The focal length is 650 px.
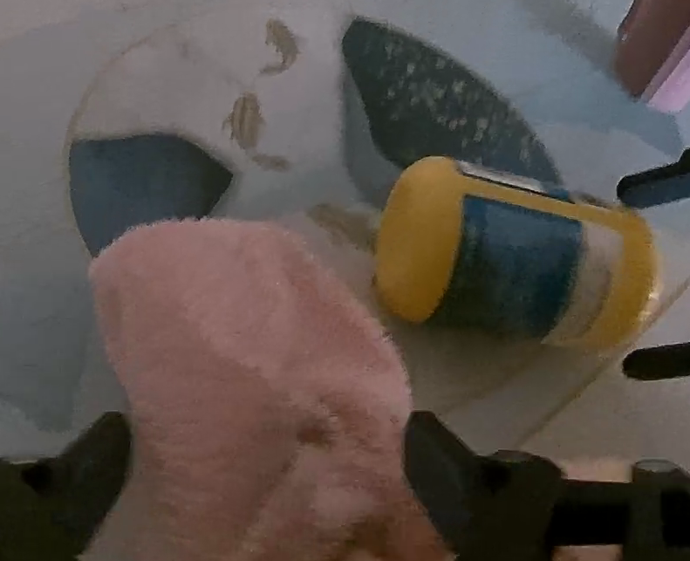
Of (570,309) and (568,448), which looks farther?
(568,448)

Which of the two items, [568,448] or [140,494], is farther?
[568,448]

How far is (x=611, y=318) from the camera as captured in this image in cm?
23.1

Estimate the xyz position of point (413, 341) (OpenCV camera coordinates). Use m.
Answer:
(0.027, 0.024, 0.259)

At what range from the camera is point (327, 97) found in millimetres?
326

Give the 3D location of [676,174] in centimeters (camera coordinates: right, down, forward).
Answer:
(13.2, -4.1, 23.1)

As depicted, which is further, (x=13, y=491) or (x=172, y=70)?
(x=172, y=70)

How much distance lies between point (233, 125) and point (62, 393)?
0.150 metres

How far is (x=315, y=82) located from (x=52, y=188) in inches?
5.81

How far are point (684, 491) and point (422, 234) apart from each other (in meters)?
0.147

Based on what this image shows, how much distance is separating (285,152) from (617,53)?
11.33 inches

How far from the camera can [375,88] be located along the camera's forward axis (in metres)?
0.340

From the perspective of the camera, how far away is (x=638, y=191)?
24.6 centimetres

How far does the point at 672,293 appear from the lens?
323 mm

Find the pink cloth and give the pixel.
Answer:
[258,369]

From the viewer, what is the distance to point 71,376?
0.213m

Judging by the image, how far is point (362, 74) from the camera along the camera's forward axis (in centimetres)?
34.3

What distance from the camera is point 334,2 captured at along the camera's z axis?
0.377 m
